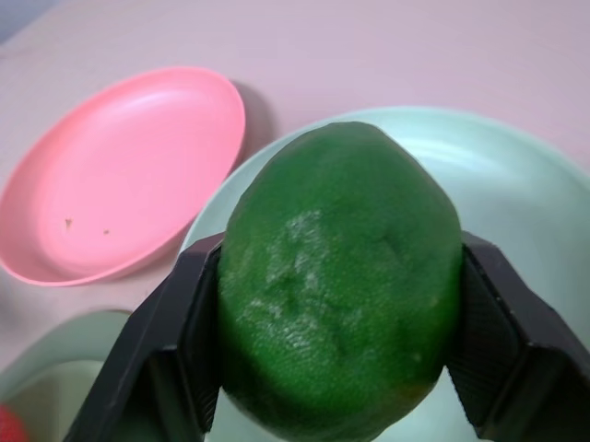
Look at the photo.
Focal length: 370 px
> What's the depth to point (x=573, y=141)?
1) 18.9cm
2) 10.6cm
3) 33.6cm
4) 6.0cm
1)
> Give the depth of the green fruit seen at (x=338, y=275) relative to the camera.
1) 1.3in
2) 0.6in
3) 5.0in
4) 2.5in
4)
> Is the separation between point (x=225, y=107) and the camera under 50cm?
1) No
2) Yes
2)
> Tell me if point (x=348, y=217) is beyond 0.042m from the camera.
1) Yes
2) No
1)
